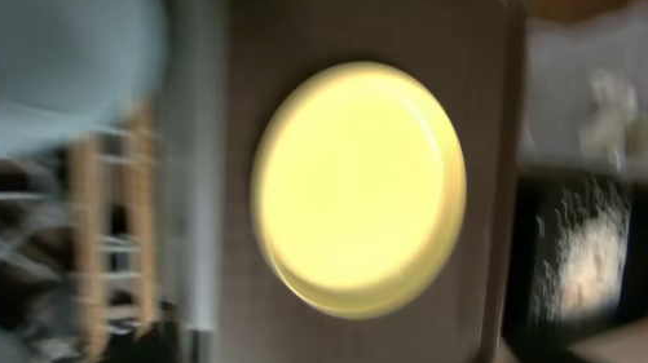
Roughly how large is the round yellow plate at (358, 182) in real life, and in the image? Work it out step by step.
Real size ~ 20.3 cm
Edge pixels: (358, 62), (358, 317)
Size in the image = 317 - 62 = 255 px
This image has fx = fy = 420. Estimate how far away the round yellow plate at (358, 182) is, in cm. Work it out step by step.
Distance = focal length * real size / size in the image = 420 * 20.3 / 255 = 33.4 cm
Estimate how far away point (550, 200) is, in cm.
46.0
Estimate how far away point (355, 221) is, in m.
0.335
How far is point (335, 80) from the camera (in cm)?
30.6
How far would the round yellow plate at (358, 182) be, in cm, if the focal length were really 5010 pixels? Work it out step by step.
Distance = focal length * real size / size in the image = 5010 * 20.3 / 255 = 398.8 cm
